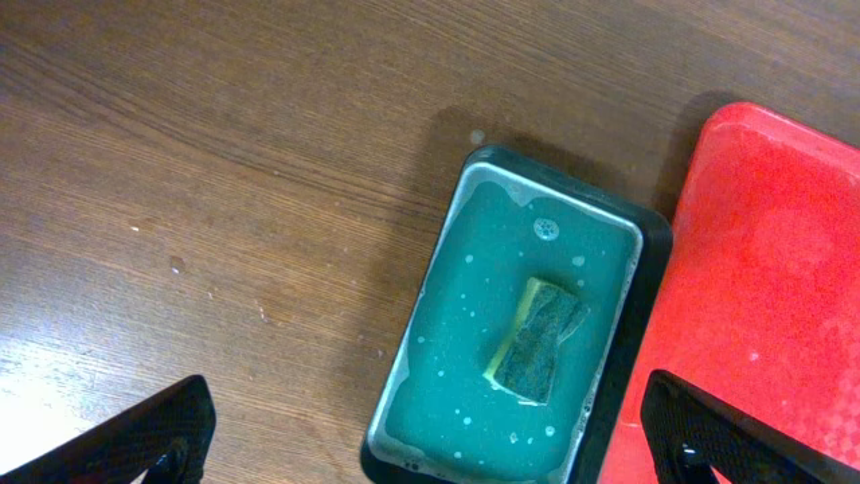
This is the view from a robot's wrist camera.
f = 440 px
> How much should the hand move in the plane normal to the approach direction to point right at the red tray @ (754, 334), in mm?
You'd move 305 mm to the right and 185 mm down.
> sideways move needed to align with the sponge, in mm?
Estimate: 100 mm to the right.
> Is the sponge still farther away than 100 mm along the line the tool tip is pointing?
yes
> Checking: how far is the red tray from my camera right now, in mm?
Somewhere near 409 mm.
